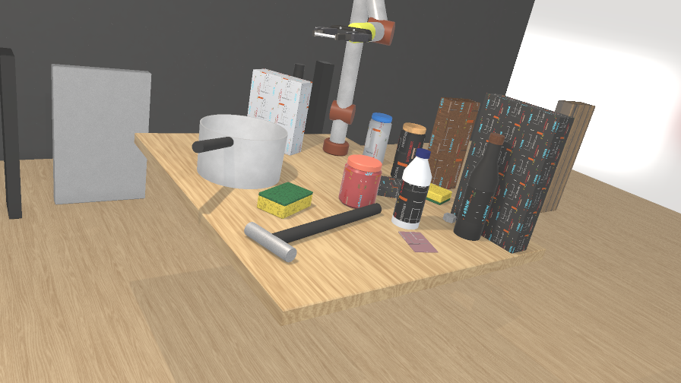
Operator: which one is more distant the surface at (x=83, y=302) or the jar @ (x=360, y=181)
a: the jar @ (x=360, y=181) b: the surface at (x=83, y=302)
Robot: b
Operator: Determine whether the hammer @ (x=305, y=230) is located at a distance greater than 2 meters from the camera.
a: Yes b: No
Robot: b
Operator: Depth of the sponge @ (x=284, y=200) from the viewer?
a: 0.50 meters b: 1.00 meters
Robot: b
